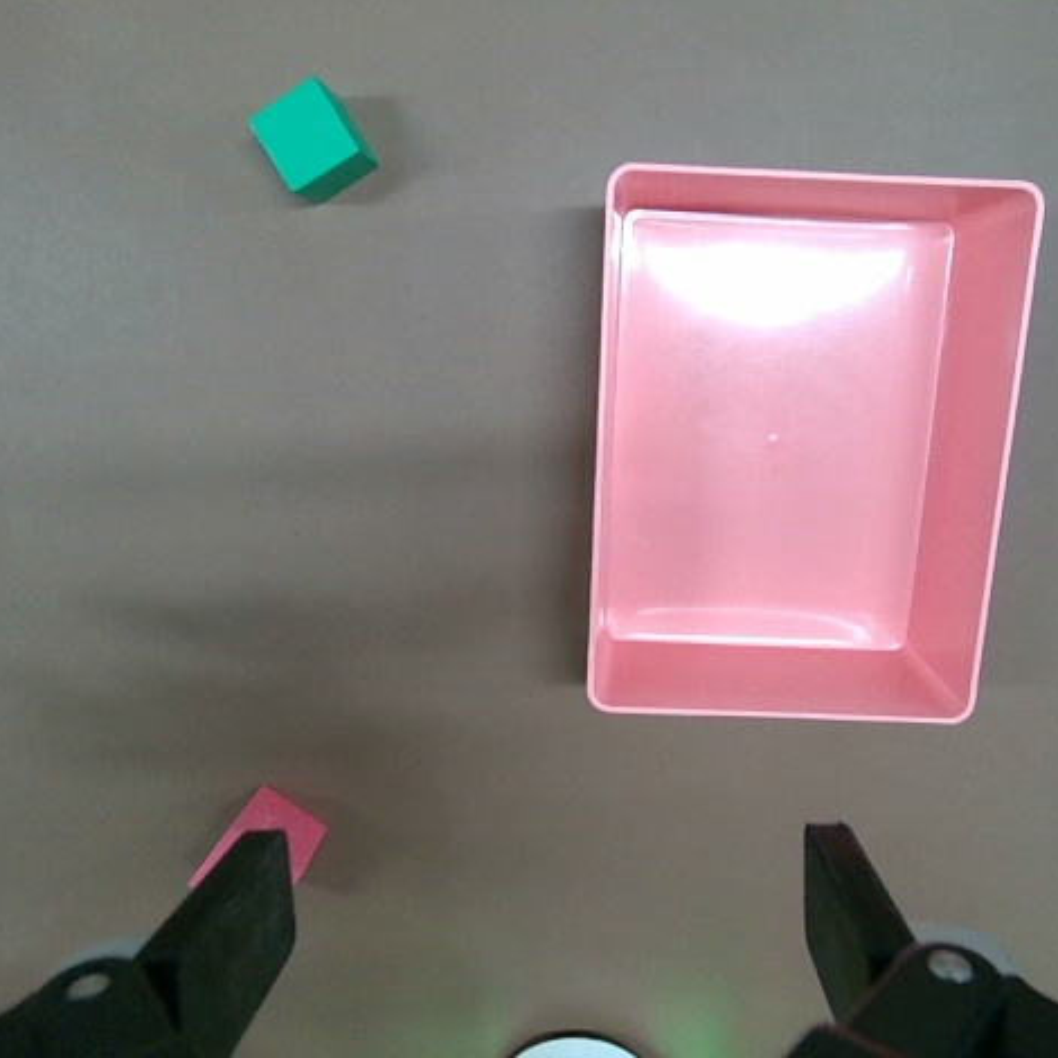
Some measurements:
Q: Any idea how wide the green cube at (307, 140) is (meters)?
A: 0.052
Q: Is the pink bin at (998, 449) nearer to the camera than the pink-red cube at (271, 809), or the other way round?
A: pink bin
Q: Estimate depth: the green cube at (307, 140). Give it in meters.
A: 0.512
